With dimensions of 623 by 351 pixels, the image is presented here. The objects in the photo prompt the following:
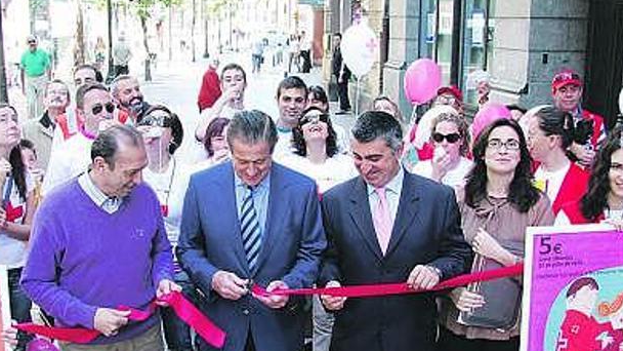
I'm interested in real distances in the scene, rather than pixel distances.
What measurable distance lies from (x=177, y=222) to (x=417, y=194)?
180cm

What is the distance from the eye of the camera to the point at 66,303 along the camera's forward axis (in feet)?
11.6

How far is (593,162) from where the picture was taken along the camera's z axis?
4.27 meters

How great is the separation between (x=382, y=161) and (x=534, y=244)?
81cm

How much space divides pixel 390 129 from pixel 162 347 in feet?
5.35

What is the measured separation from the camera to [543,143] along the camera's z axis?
504 cm

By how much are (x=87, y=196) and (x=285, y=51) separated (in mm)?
43563

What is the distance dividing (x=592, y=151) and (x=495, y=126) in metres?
2.33

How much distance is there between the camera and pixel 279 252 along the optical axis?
151 inches

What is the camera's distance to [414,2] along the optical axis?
60.2ft

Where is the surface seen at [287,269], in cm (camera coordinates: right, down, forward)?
(-12, 47, 388)

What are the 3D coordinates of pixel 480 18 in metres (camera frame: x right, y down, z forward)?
(3.19, -2.97, 14.92)

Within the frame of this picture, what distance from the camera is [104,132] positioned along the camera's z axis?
3594mm

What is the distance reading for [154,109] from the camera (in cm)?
590

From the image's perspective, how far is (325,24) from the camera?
31.3 metres

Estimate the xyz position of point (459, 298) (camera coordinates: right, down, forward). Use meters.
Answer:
(0.75, 0.62, 3.97)

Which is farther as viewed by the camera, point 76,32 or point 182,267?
point 76,32

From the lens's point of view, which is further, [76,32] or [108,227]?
[76,32]

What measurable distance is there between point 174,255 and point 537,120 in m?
2.49

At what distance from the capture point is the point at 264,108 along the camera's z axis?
22.2 metres

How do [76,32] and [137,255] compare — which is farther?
[76,32]
